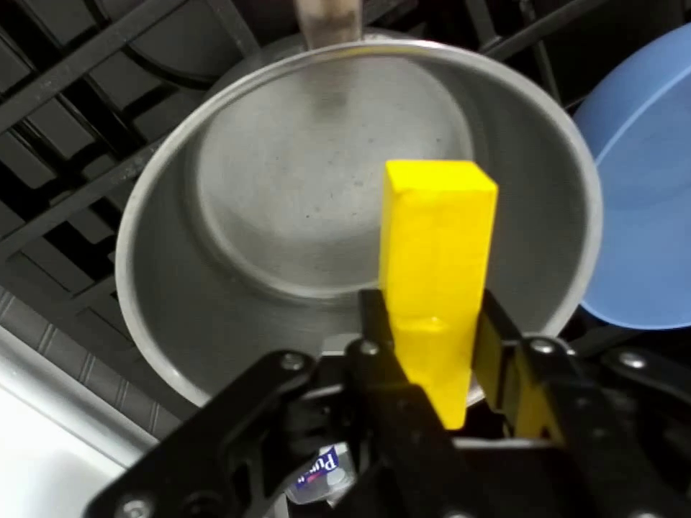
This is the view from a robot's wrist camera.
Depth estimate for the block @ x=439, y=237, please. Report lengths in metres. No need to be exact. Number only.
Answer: 0.15
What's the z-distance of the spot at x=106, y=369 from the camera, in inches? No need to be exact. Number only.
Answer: 18
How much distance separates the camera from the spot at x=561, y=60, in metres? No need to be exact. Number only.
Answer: 0.28
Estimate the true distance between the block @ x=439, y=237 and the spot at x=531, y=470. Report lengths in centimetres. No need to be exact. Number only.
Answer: 7
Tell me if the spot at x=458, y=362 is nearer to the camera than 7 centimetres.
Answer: No
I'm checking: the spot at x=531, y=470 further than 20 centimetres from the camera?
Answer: No
